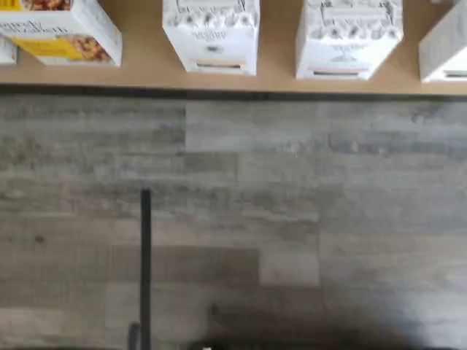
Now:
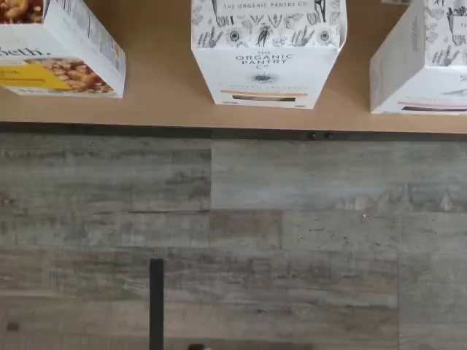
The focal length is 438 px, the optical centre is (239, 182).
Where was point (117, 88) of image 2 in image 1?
[115, 59]
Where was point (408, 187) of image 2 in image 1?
[328, 135]
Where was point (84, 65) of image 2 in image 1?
[94, 40]
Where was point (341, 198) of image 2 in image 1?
[280, 143]
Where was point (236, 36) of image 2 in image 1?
[191, 19]
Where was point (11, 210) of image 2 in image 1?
[38, 152]
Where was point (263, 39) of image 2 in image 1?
[207, 22]
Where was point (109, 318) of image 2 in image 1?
[110, 231]
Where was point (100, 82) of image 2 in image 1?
[104, 53]
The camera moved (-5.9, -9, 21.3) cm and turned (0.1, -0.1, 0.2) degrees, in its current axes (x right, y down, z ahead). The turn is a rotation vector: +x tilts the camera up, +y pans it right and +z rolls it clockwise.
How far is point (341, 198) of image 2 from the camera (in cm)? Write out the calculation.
Same point in image 1: (280, 143)
Lens distortion: small
Without the rotation = (280, 143) rotated by (-0.1, 0.1, -0.2) degrees = (281, 144)
Parallax in x = 281 − 341 = -60 px
Pixels from centre = 281 − 239 = 42 px
Depth = (focal length × move right − pixels from centre × move ahead) ÷ parallax = (438 × (-5.9) − 42 × 21.3) ÷ (-60) = (-2584.2 − 894.6) ÷ (-60) = -3478.8 ÷ (-60) = 58.0 cm
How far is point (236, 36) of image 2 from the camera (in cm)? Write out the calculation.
Same point in image 1: (191, 19)
Lens distortion: small
Without the rotation = (191, 19) rotated by (-0.1, 0.1, -0.2) degrees = (191, 20)
Parallax in x = 191 − 236 = -45 px
Pixels from centre = 191 − 239 = -48 px
Depth = (focal length × move right − pixels from centre × move ahead) ÷ parallax = (438 × (-5.9) − (-48) × 21.3) ÷ (-45) = (-2584.2 − (-1022.4)) ÷ (-45) = -1561.8 ÷ (-45) = 34.7 cm
